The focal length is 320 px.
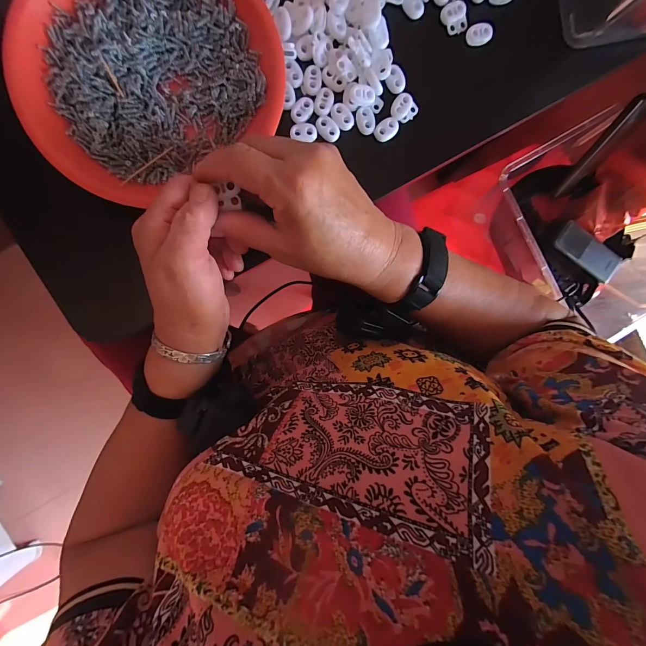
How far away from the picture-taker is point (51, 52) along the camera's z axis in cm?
24.1

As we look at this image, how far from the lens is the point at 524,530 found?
0.144 meters

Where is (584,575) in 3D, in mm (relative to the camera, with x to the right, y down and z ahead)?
(103, 99, 127)

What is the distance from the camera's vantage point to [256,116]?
257 mm

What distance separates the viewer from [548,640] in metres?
0.112

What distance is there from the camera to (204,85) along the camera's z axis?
0.848 ft

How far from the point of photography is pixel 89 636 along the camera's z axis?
0.176 m

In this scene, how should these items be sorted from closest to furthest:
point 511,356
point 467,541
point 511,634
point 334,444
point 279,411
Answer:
point 511,634
point 467,541
point 334,444
point 279,411
point 511,356

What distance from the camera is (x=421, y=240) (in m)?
0.251

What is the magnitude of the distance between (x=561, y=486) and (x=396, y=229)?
179mm

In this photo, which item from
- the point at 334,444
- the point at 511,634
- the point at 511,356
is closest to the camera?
the point at 511,634

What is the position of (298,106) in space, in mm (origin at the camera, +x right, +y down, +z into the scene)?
(-21, -181, 270)

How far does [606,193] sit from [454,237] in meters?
0.249

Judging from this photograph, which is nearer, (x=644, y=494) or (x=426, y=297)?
(x=644, y=494)

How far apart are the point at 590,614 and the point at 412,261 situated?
0.197 m

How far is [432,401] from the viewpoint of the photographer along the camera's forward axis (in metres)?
0.199

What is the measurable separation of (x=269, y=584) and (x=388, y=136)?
0.324 metres

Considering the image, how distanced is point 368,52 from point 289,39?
0.065 metres

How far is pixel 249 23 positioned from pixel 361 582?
371 mm

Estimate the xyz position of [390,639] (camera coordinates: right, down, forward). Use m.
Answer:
(0.027, 0.126, 0.129)

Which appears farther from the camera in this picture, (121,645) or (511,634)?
(121,645)

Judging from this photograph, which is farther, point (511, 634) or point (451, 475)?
point (451, 475)

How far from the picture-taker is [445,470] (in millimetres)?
170
